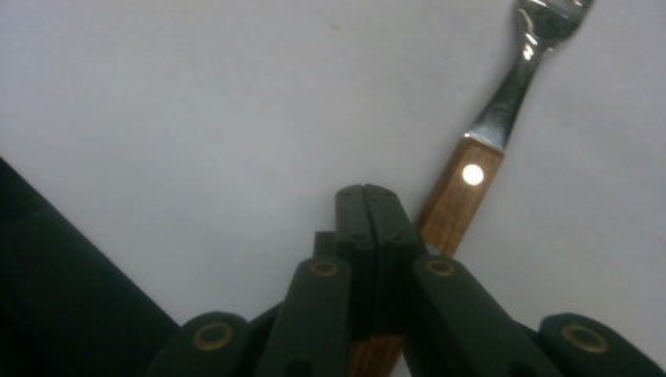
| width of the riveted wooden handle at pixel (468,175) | 0.6 in |
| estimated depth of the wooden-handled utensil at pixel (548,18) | 4.6 in |
